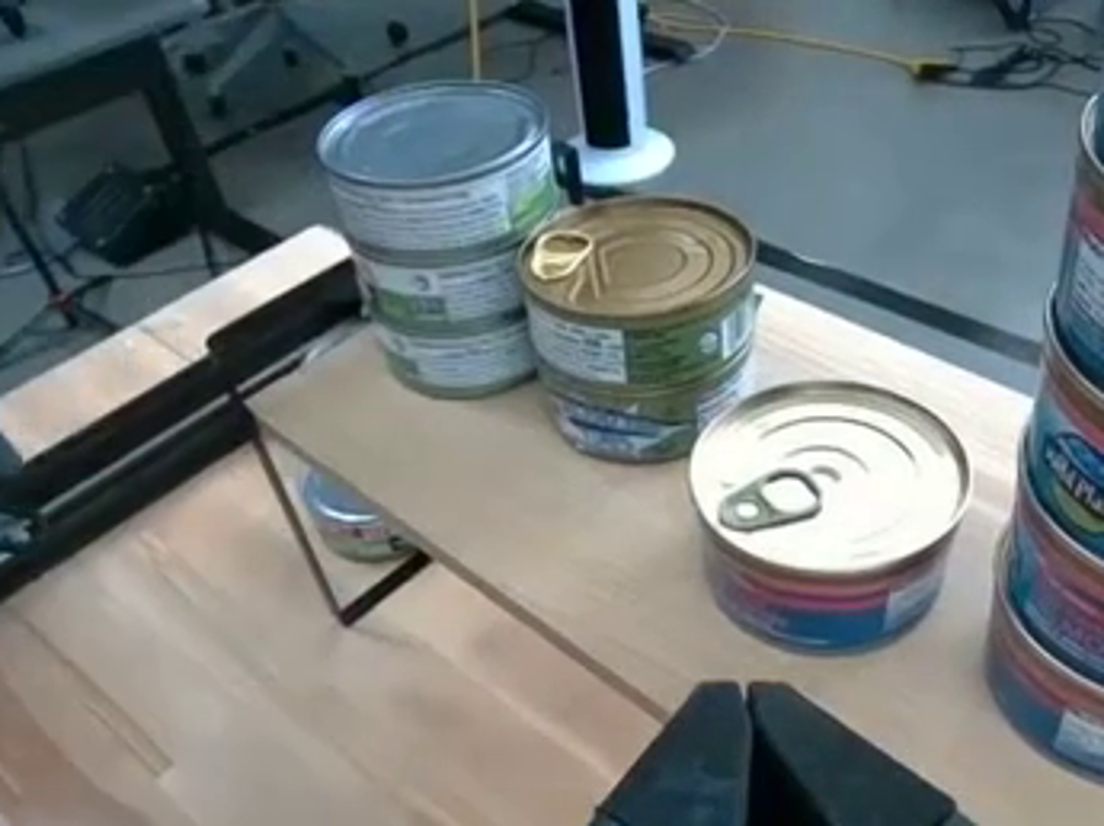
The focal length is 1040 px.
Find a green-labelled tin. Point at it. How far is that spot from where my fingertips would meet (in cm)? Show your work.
Where the fingertips would meet: pixel (759, 723), depth ≈ 10.9 cm
Green-labelled tin: pixel (632, 267), depth ≈ 36.7 cm
Forward = object depth - fingertip depth = 36.7 - 10.9 = 25.8 cm
Right of the fingertips ≈ -2.0 cm
Down from the fingertips ≈ -11.7 cm
Distance = sqrt(forward^2 + right^2 + down^2) = sqrt(25.8^2 + (-2.0)^2 + (-11.7)^2) = 28.4 cm
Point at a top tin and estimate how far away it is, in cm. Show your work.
Location: (833, 465)
Opposite edges: (689, 480), (968, 480)
Size in the image = 968 - 689 = 279 px
Real size ≈ 8.6 cm
Distance = focal length * real size / size in the image = 1040 * 8.6 / 279 = 32.1 cm
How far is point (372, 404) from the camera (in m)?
0.429
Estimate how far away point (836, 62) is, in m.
3.080
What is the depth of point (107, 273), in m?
2.443
